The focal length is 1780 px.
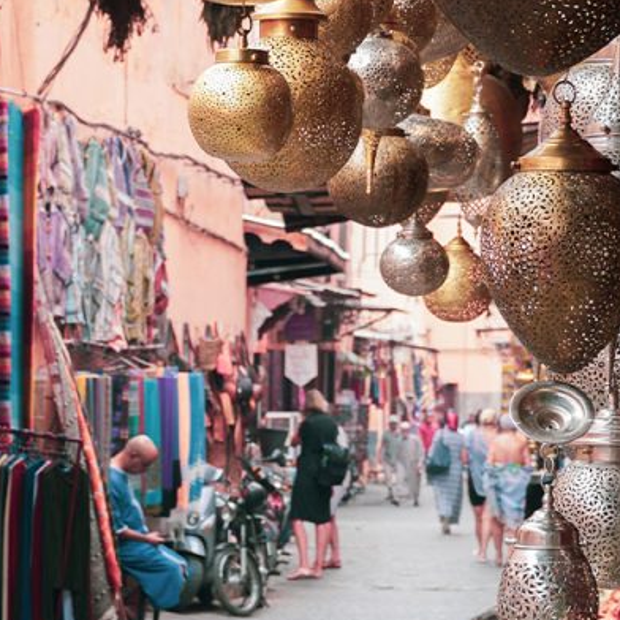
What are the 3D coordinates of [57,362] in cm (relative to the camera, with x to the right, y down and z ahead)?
(-156, 33, 1105)

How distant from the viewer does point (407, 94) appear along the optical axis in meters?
2.22

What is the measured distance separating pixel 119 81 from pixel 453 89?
12101mm

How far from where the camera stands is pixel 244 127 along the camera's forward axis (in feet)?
5.62

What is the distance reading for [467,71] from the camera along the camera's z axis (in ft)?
10.9

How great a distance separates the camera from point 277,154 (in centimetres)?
180

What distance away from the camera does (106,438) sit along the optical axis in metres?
12.1

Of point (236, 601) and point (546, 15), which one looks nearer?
point (546, 15)

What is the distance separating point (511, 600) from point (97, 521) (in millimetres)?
8869

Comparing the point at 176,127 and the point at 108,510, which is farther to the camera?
the point at 176,127

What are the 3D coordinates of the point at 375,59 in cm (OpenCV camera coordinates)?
(8, -31, 219)

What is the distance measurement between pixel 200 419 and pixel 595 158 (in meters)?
12.9

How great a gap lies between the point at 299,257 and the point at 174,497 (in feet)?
36.0

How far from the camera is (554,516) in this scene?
73.8 inches

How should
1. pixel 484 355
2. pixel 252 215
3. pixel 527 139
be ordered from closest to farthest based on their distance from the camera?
pixel 527 139 < pixel 252 215 < pixel 484 355

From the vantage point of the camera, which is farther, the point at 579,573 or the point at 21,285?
the point at 21,285

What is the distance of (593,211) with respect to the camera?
4.87ft

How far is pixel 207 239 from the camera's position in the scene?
752 inches

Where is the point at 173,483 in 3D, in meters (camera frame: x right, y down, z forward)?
(-1.05, 1.33, 13.68)

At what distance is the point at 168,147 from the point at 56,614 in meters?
8.14

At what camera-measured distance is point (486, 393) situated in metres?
54.4

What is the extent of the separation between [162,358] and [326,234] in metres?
9.69

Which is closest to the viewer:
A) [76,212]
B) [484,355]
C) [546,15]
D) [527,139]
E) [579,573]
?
[546,15]
